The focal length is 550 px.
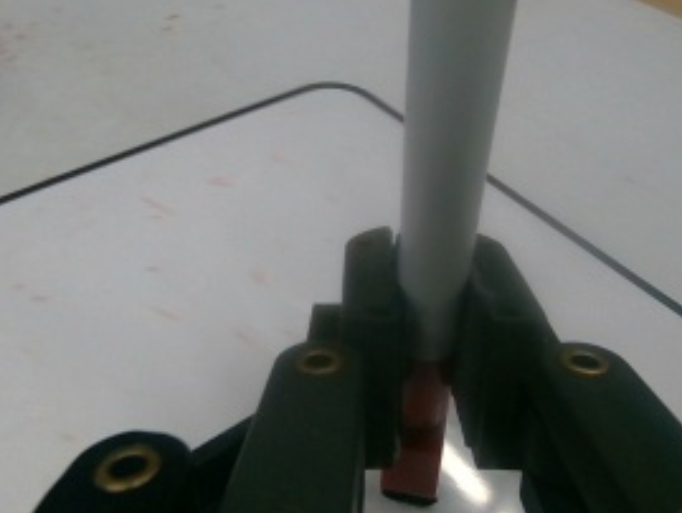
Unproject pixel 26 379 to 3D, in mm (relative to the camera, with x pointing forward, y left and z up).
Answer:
(132, 73, -29)

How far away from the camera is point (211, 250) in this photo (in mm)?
161

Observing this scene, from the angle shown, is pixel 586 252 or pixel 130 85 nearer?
pixel 586 252

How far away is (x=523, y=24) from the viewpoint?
28.0 cm

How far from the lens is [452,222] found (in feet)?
0.258

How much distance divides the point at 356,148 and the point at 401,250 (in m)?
0.118

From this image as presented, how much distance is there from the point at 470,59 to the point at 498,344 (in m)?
0.037

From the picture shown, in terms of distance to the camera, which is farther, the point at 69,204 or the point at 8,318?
the point at 69,204

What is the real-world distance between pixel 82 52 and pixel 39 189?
0.093 metres

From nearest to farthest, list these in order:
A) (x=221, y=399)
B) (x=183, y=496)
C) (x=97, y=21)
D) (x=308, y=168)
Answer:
(x=183, y=496) → (x=221, y=399) → (x=308, y=168) → (x=97, y=21)

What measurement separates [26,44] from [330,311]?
8.92 inches

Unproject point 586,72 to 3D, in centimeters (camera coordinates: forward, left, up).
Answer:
(24.8, -11.4, 8.5)

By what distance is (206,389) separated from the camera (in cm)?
13.0

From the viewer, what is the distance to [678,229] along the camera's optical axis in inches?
6.96

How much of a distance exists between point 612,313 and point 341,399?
112 millimetres

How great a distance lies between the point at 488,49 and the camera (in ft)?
0.208

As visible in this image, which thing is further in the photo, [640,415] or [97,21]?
[97,21]

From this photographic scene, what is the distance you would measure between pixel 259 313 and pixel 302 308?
1.1 cm

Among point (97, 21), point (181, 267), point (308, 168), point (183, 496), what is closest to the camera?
point (183, 496)

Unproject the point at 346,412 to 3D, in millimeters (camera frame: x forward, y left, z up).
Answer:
(63, -1, -18)

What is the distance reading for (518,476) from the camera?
0.114 metres

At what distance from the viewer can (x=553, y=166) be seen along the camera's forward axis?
7.82 inches

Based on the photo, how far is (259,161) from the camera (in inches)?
7.46
